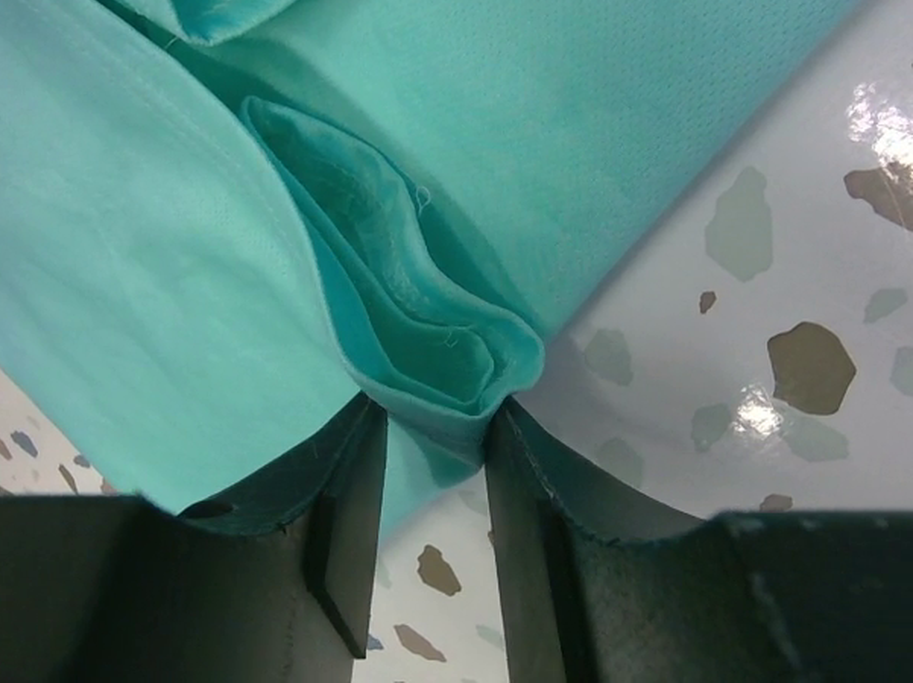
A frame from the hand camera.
Q1. my fingertips and the teal cloth at column 255, row 188, less than 4 cm apart? True or false?
A1. False

